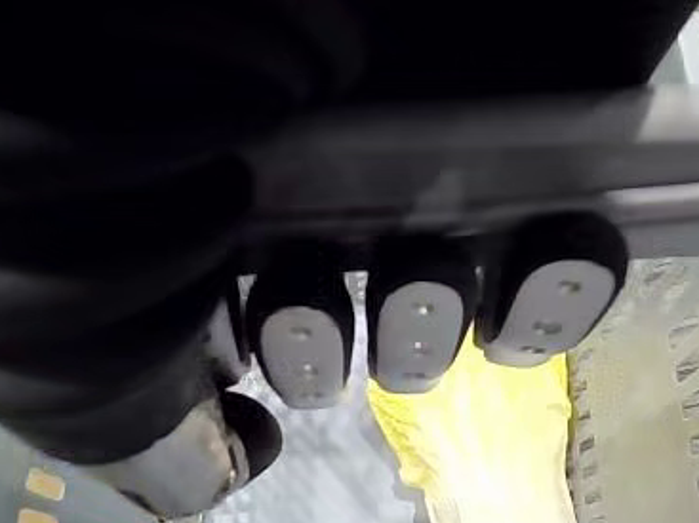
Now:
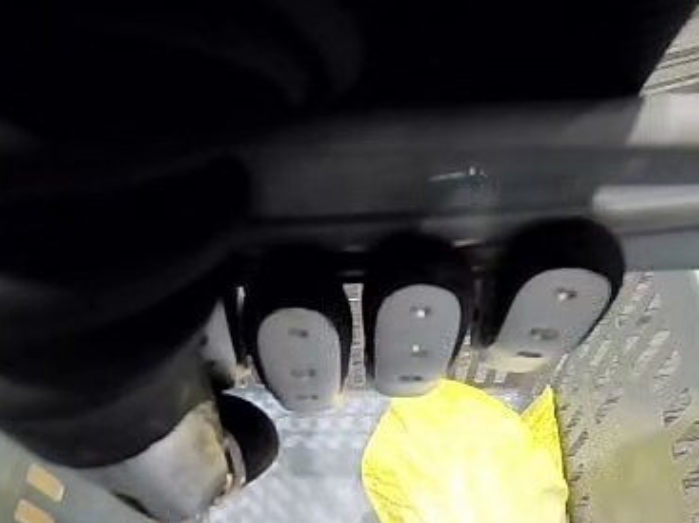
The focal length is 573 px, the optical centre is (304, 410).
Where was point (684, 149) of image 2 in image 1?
on the gripper
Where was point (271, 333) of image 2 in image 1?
on the gripper
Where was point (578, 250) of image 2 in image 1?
on the gripper
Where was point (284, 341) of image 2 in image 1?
on the gripper
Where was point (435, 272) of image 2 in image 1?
on the gripper
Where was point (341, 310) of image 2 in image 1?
on the gripper
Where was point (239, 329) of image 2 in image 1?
on the gripper
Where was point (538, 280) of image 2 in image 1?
on the gripper
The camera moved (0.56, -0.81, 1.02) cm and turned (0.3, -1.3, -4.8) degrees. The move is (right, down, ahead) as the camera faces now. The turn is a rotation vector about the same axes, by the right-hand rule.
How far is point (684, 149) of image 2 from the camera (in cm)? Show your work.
Same point in image 1: it moves with the camera, so can't triangulate
Depth ≈ 6.0 cm
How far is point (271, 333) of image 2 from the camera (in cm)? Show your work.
Same point in image 1: it moves with the camera, so can't triangulate
Depth ≈ 7.9 cm
